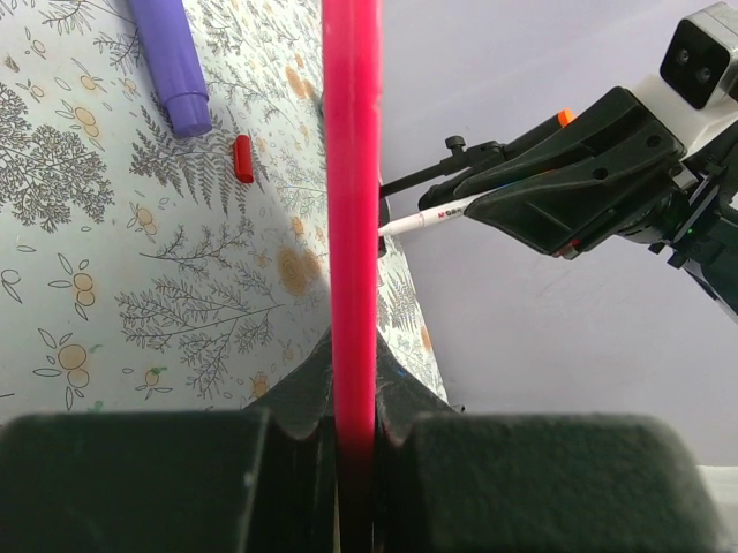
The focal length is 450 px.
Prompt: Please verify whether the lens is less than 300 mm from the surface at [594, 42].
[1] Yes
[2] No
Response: [2] No

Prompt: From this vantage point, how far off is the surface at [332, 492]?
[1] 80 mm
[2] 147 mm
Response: [1] 80 mm

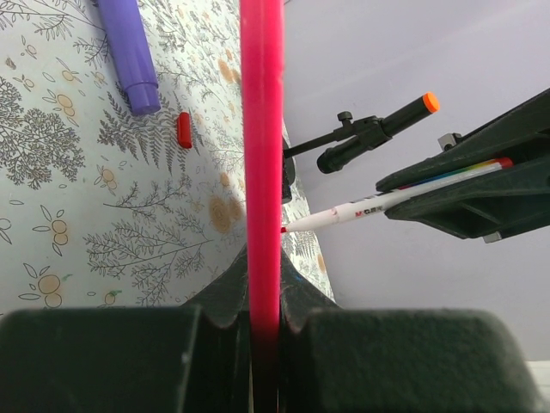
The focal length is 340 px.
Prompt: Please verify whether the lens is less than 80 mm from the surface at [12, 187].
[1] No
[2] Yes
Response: [1] No

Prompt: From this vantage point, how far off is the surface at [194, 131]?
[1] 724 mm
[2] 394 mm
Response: [2] 394 mm

